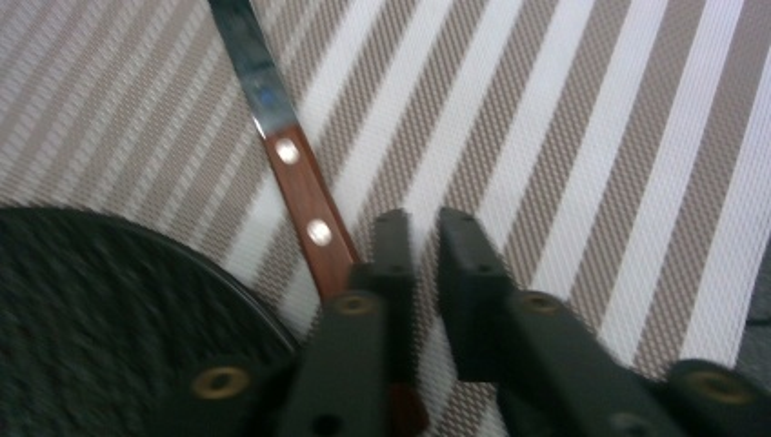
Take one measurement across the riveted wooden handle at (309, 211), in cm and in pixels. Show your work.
True size: about 1.4 cm
Endpoints: (292, 219), (334, 202)
Size in the image = sqrt((334 - 292)^2 + (219 - 202)^2) = 45 px
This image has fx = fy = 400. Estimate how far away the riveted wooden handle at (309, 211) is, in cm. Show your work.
Distance from the camera = focal length * true size / size in the image = 400 * 1.4 / 45 = 12.4 cm
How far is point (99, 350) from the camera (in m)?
0.110
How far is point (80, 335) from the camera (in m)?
0.110
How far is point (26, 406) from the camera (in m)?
0.110
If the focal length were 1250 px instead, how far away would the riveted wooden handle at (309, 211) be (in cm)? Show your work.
Distance from the camera = focal length * true size / size in the image = 1250 * 1.4 / 45 = 38.9 cm
